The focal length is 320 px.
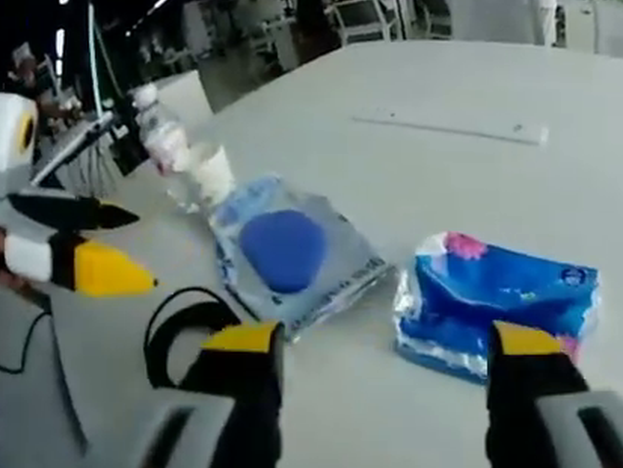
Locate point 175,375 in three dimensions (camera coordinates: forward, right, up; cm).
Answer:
(24.0, -12.4, -12.5)

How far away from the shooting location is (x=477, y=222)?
10.16 inches

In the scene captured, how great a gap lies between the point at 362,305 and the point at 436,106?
0.37 metres

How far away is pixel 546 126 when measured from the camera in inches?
12.82

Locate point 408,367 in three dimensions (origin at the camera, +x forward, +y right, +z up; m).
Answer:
(0.192, 0.060, -0.092)

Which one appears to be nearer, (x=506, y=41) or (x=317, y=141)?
(x=317, y=141)

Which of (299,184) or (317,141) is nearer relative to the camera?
(299,184)

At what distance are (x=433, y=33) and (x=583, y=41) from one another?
1371mm

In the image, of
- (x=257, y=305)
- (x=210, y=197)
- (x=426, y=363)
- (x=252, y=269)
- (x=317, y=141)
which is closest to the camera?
(x=426, y=363)

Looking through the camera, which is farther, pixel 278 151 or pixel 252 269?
pixel 278 151

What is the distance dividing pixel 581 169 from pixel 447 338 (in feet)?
0.84

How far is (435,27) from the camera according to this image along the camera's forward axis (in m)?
2.15

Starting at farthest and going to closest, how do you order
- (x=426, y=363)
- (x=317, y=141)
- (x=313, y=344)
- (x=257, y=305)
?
(x=317, y=141)
(x=257, y=305)
(x=313, y=344)
(x=426, y=363)

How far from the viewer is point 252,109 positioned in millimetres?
698

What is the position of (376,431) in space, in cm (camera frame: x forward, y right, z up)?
(16.8, 3.3, -12.5)

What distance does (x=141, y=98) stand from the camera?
32.7cm

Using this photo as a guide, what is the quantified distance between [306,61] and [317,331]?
392.9 cm

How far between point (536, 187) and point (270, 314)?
0.924ft

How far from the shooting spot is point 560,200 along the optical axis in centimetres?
23.6

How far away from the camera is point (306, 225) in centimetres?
30.9

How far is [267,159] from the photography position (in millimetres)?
472

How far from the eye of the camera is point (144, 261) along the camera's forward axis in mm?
375

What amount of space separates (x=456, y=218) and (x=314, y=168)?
0.676 ft
